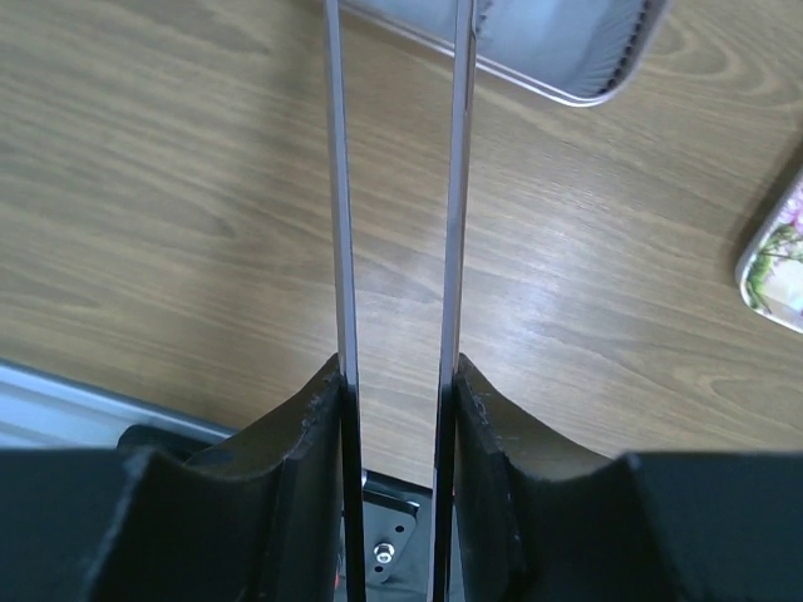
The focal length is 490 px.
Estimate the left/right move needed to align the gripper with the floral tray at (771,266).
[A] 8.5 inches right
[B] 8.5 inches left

A

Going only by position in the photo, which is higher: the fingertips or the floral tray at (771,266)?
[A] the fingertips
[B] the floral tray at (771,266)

B

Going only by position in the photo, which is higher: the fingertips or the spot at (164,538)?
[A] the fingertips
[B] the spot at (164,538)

A

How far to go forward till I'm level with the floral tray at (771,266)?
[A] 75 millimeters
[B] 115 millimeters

B

